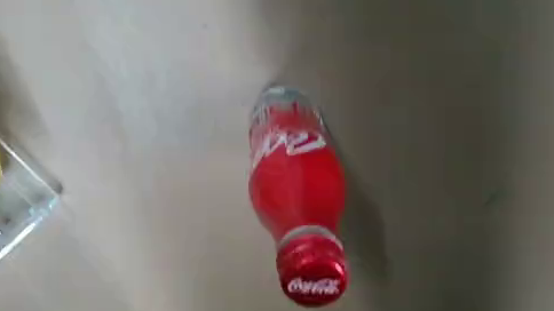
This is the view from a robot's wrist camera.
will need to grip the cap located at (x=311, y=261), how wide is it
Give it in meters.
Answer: Roughly 0.027 m.
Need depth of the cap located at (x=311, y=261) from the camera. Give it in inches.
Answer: Roughly 6.9 in.
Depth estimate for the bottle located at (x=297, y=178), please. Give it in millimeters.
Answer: Roughly 216 mm.
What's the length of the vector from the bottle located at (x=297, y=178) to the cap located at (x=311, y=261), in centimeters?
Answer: Roughly 5.5 cm.
